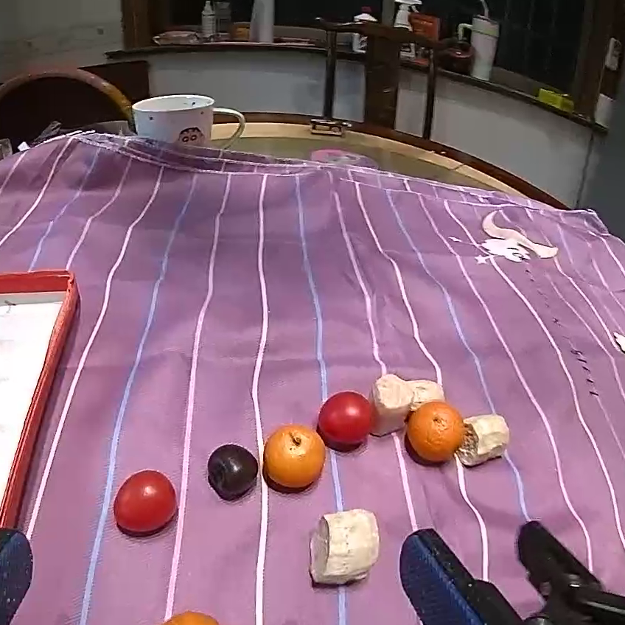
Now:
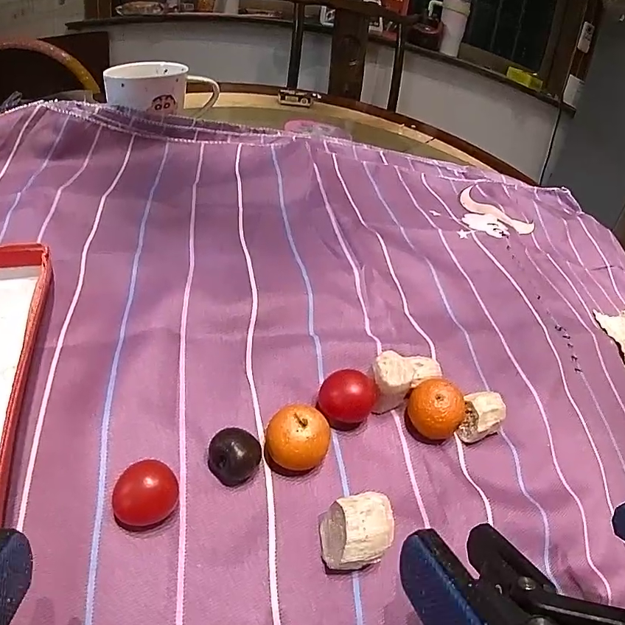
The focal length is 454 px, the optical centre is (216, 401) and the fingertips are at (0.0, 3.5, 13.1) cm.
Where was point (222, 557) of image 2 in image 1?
[214, 566]
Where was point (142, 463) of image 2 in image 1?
[143, 473]
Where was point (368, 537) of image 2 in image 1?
[350, 552]
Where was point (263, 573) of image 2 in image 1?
[250, 582]
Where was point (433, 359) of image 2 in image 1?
[437, 383]
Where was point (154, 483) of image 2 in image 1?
[152, 492]
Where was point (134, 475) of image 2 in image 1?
[135, 484]
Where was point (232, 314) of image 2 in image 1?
[243, 339]
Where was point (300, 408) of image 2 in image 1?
[295, 428]
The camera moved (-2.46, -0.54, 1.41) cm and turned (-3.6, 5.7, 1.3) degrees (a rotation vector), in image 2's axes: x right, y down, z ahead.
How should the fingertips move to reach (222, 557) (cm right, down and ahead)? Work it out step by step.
In image 1: (214, 566)
Lens distortion: small
Corrected for the turn = (214, 566) rotated by (3.6, -5.7, -1.3) degrees = (173, 536)
Shift in x = 173 − 222 = -49 px
Pixels from centre = 173 − 216 = -43 px
Depth = (focal length × move right − pixels from centre × move ahead) / shift = (454 × (-2.46) − (-43) × 1.41) / (-49) = (-1116.84 − (-60.63)) / (-49) = -1056.21 / (-49) = 21.6 cm
Right of the camera ≈ 0.3 cm
Down from the camera ≈ 7.7 cm
From the fingertips = (right, down, depth) − fingertips = (0.3, 7.7, 21.6) − (0.0, 3.5, 13.1) = (0.3, 4.2, 8.5) cm
Would the fingertips close on that exact spot? no
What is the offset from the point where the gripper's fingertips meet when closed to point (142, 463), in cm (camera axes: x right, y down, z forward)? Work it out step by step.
In image 1: (143, 473)
Lens distortion: small
Corrected for the turn = (143, 473) rotated by (3.6, -5.7, -1.3) degrees = (98, 447)
Shift in x = 98 − 142 = -44 px
Pixels from centre = 98 − 216 = -118 px
Depth = (focal length × move right − pixels from centre × move ahead) / shift = (454 × (-2.46) − (-118) × 1.41) / (-44) = (-1116.84 − (-166.38)) / (-44) = -950.46 / (-44) = 21.6 cm
Right of the camera = (x − centre x) × depth / focal length = (142 − 216) × 21.6 / 454 = -3.5 cm
Down from the camera = (y − centre y) × depth / focal length = (463 − 401) × 21.6 / 454 = 2.9 cm
From the fingertips = (right, down, depth) − fingertips = (-3.5, 2.9, 21.6) − (0.0, 3.5, 13.1) = (-3.5, -0.6, 8.5) cm
Would the fingertips close on that exact spot? no
